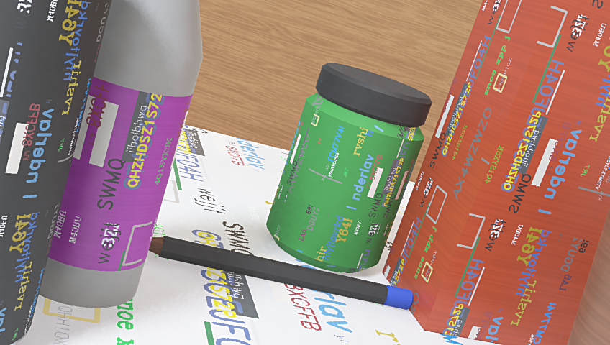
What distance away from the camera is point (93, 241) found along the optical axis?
0.888ft

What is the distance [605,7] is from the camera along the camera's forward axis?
32.1cm

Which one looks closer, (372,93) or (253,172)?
(372,93)

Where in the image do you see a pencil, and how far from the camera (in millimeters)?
(280, 272), 349 millimeters

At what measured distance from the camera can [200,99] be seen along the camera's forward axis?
121.62 inches

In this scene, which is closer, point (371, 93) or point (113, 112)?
point (113, 112)

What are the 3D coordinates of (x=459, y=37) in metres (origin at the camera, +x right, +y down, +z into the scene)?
(0.577, -0.504, 2.903)

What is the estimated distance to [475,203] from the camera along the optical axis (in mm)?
337

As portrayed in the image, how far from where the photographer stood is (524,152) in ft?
1.10

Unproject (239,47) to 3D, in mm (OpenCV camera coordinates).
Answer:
(-253, -489, 3022)

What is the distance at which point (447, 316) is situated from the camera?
353 mm

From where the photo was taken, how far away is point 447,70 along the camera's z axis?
115.52 inches

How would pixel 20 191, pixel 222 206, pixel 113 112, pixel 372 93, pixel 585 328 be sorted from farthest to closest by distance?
1. pixel 222 206
2. pixel 372 93
3. pixel 585 328
4. pixel 113 112
5. pixel 20 191

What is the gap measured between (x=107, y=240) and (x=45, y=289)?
29 millimetres

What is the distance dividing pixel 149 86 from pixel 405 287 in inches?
7.01

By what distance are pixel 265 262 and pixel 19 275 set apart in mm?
139

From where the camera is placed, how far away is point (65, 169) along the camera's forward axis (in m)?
0.23

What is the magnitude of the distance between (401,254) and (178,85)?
171mm
